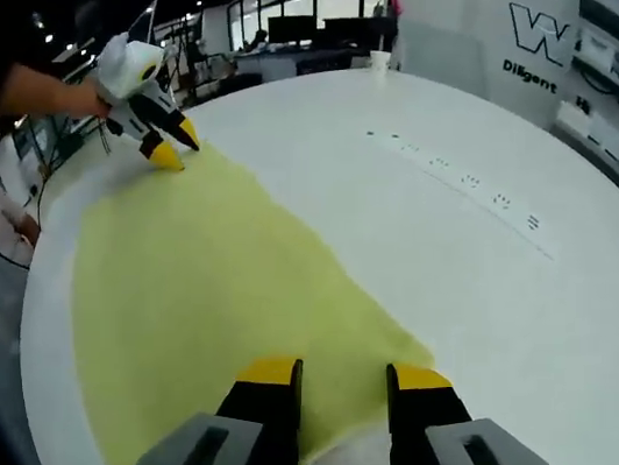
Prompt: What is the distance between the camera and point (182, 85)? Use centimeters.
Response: about 371.3cm

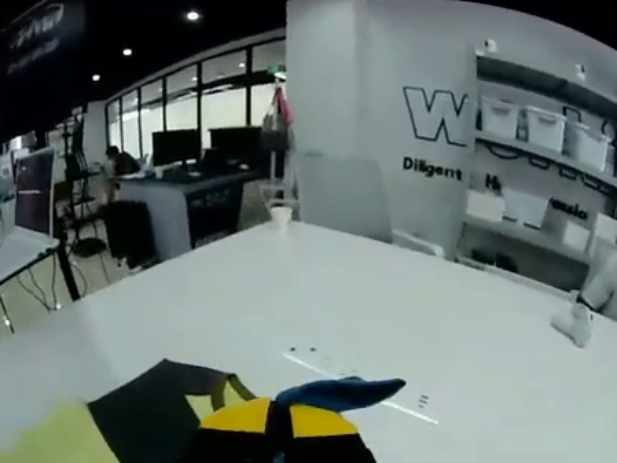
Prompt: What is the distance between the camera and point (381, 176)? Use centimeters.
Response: about 133.8cm

